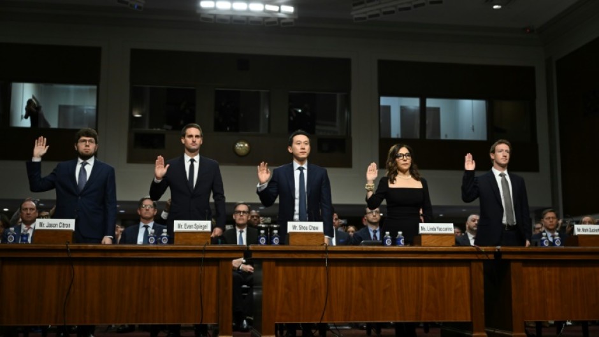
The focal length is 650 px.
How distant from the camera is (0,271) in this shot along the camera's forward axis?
3820mm

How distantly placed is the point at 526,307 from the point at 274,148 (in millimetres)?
8275

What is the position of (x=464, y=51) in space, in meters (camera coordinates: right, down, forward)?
(3.23, -2.28, 12.65)

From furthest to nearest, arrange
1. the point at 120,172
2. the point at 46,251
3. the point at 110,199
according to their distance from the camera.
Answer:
the point at 120,172 > the point at 110,199 > the point at 46,251

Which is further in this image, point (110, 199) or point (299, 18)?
point (299, 18)

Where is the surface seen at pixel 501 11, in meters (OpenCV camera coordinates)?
(3.66, -2.84, 11.73)

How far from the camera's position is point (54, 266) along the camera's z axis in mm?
3852

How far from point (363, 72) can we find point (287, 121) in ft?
5.72

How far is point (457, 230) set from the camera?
8219 mm

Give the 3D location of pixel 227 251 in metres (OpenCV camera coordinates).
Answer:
(-0.44, 0.51, 3.92)

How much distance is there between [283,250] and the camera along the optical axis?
3.95 meters

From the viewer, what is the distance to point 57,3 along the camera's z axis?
1142 cm

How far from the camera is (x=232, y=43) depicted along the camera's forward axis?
39.7 ft

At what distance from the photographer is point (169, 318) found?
3.90 m

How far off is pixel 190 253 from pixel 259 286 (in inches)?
19.4

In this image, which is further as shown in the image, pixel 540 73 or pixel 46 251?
pixel 540 73

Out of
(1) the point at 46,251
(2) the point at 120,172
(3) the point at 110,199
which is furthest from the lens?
(2) the point at 120,172

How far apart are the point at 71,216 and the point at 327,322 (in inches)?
77.4

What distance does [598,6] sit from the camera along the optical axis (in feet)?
35.6

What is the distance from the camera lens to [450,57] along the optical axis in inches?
496

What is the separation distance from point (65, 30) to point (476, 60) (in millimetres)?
7777

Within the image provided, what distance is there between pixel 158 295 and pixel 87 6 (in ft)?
29.5

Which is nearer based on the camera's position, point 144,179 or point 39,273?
point 39,273
